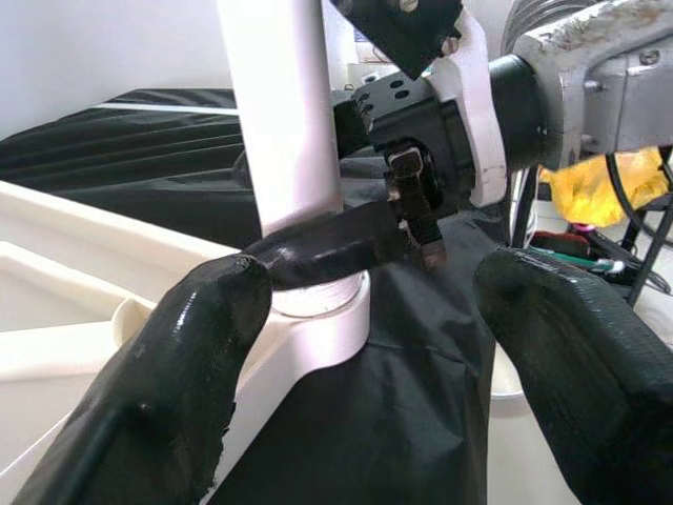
### Answer this for the image: point (522,370) closer to the camera than point (609,85)?
yep

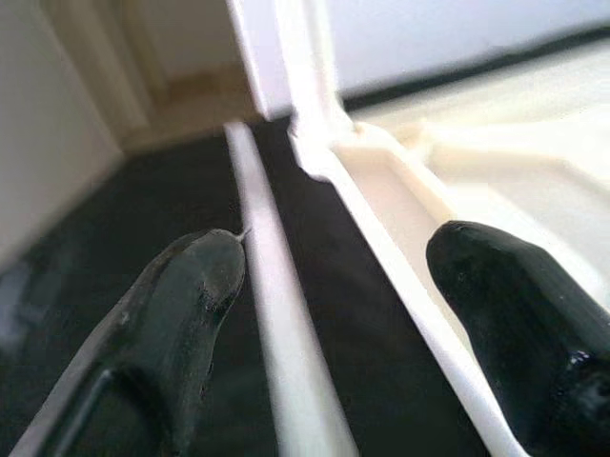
### Answer this for the image: point (191,410) closer to the camera than point (232,268)?
yep

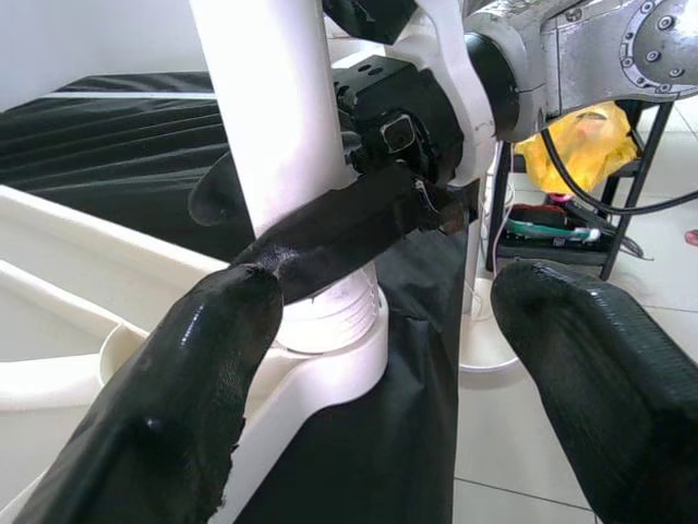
### Answer this for the image: point (350,199) closer to the camera than point (560,356)?
nope

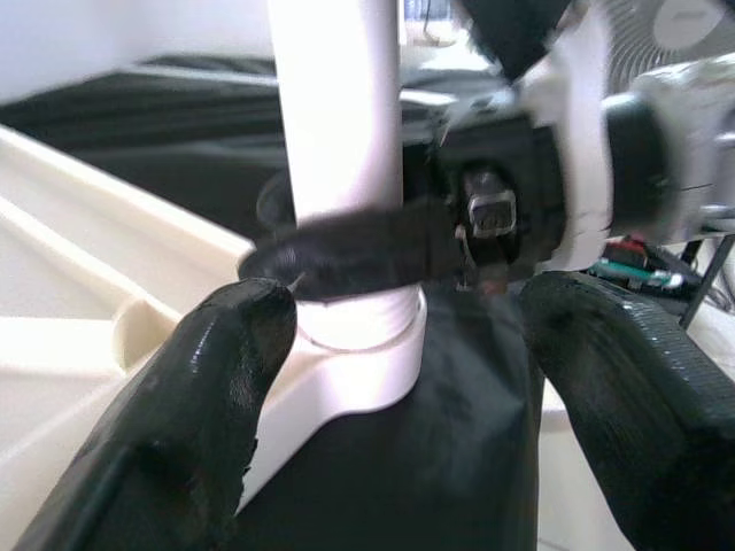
### Answer this for the image: point (384,332) closer to the camera than point (541,86)?
nope

